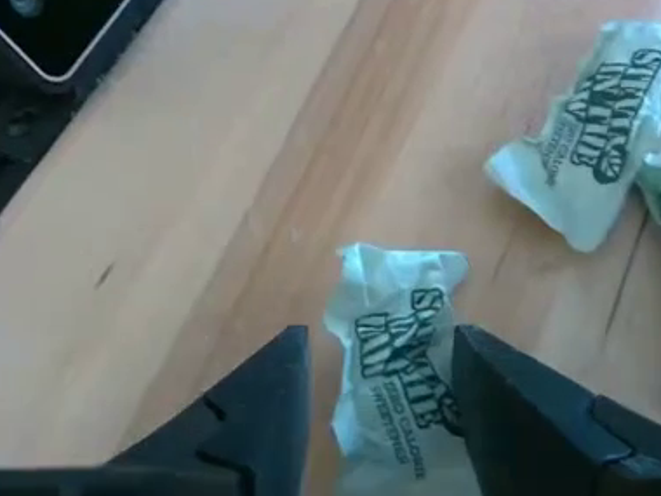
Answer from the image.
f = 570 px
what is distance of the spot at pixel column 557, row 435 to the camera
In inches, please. 2.7in.
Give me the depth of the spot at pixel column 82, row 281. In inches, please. 5.4in.
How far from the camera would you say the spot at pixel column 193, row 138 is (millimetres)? 151mm.
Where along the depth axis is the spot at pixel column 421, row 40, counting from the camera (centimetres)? 15.0cm.
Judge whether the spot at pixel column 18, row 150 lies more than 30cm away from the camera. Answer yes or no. No.
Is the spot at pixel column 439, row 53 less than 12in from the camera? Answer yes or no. Yes.
